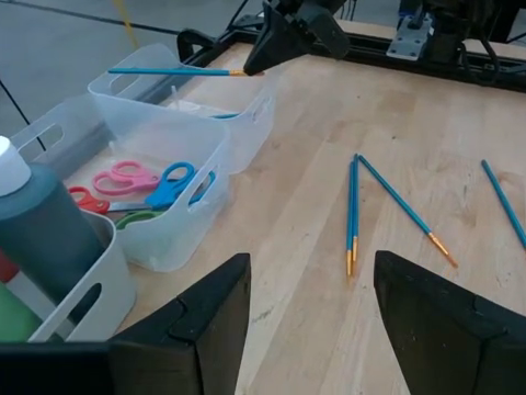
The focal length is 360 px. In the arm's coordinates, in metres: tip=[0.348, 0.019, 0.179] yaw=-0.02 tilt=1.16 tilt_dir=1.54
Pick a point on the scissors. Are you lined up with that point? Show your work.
Scissors: at (148, 181)
Spot straight below the gripper: below the image
Gap right in the image ≈ -0.150 m
Gap up in the image ≈ 0.233 m
Image right, in the arm's axes = (cos(yaw), sin(yaw)) = (cos(-0.02), sin(-0.02)) = (1.000, -0.020)
Image up, in the arm's axes = (-sin(yaw), cos(yaw)) = (0.020, 1.000)
Move = gap right * image right + gap up * image up = -0.150 * (1.000, -0.020) + 0.233 * (0.020, 1.000) = (-0.145, 0.236) m
Target = tip + move = (0.348, 0.019) + (-0.145, 0.236) = (0.203, 0.255) m
Length of the move = sqrt((-0.145)^2 + 0.236^2) = 0.277 m
Lined up (within 0.02 m)? 0.277 >= 0.02, so no
